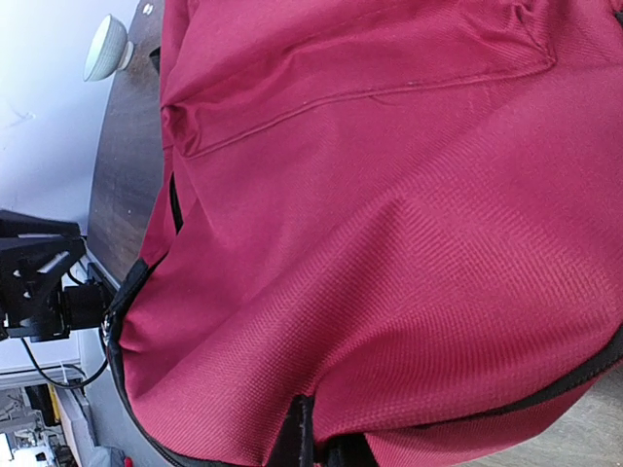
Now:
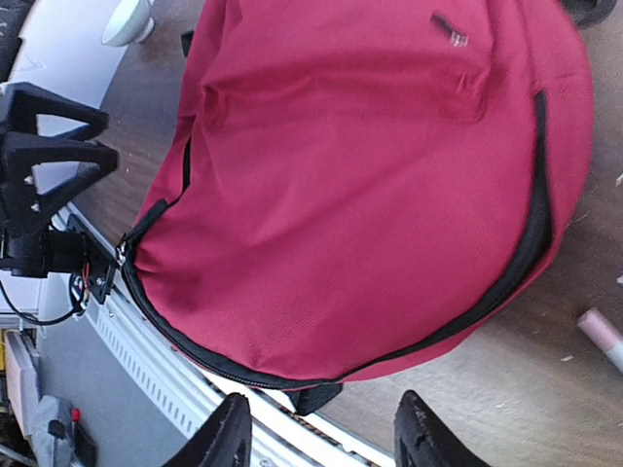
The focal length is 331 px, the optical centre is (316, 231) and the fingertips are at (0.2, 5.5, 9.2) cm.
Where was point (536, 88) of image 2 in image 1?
[617, 2]
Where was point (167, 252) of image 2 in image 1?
[154, 323]
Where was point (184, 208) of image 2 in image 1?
[173, 262]
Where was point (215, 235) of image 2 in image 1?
[207, 293]
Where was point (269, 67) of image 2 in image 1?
[231, 61]
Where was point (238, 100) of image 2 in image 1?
[211, 113]
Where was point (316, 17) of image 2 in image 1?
out of view
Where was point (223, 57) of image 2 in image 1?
[181, 64]
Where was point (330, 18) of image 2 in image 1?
out of view
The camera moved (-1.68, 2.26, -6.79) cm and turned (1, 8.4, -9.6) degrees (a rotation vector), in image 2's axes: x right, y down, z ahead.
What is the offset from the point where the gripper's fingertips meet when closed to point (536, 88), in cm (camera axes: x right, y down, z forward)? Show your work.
Same point in image 1: (617, 2)
Lens distortion: too large to triangulate
Depth by eye ≈ 15.2 cm
Right of the camera ≈ 13.0 cm
Down from the camera ≈ -8.4 cm
Offset = (right, down, depth) - fingertips = (13.0, -8.4, 15.2) - (0.2, 5.5, 9.2) = (12.8, -13.9, 6.0) cm
Between the fingers? no
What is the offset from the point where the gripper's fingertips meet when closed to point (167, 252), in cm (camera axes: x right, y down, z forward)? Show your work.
Same point in image 1: (154, 323)
Lens distortion: large, but it has little effect on this depth
Corrected for the turn = (154, 323) rotated by (-1, -8.4, 9.6) degrees = (72, 303)
Shift in x = 72 - 167 = -95 px
Pixels from centre = 72 - 316 = -244 px
Depth = (focal length * move right - pixels from centre * move ahead) / shift = (331 * (-1.68) - (-244) * (-6.79)) / (-95) = (-556.08 - 1656.76) / (-95) = -2212.84 / (-95) = 23.3 cm
Right of the camera ≈ -11.3 cm
Down from the camera ≈ 1.6 cm
Offset = (right, down, depth) - fingertips = (-11.3, 1.6, 23.3) - (0.2, 5.5, 9.2) = (-11.5, -3.9, 14.1) cm
Between the fingers? no
